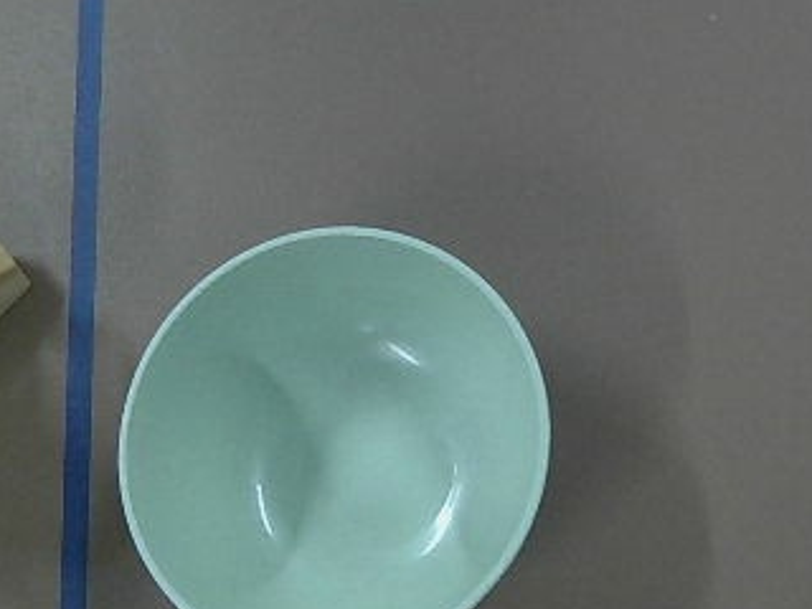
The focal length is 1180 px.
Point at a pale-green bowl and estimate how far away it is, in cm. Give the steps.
Pixel: (336, 422)
Edges: (158, 330), (509, 564)
Size in pixels = sqrt((509 - 158)^2 + (564 - 330)^2) = 422 px
True size: about 13.4 cm
Distance = focal length * true size / size in pixels = 1180 * 13.4 / 422 = 37.5 cm
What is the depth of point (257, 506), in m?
0.401
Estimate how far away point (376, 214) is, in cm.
42.7
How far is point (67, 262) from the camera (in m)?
0.444
